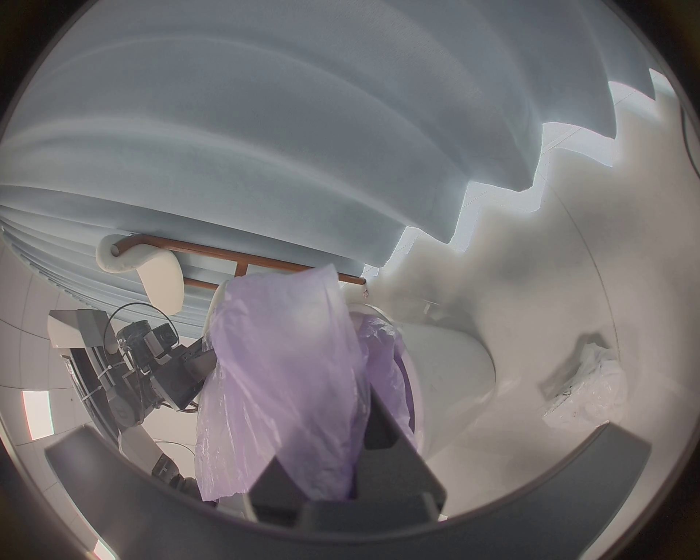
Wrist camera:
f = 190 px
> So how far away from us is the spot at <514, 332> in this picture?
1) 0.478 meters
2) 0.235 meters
2
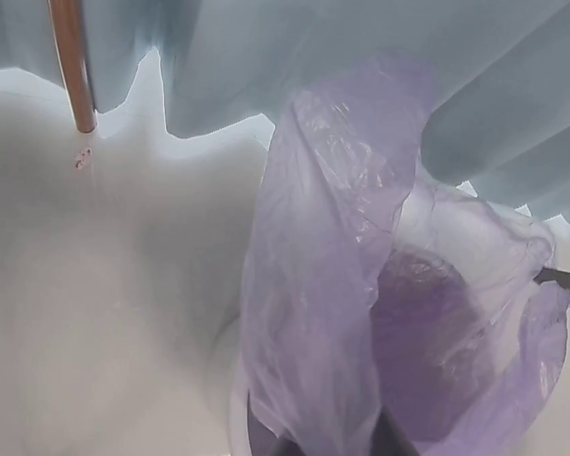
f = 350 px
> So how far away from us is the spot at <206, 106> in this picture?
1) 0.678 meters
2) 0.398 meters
2
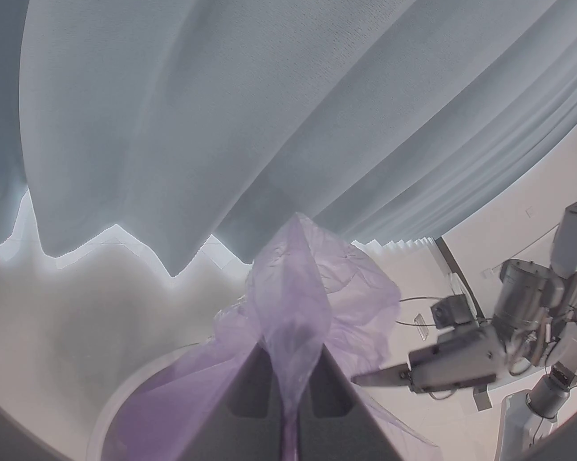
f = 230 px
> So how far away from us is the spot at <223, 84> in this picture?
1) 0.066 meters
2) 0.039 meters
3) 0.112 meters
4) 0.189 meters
4
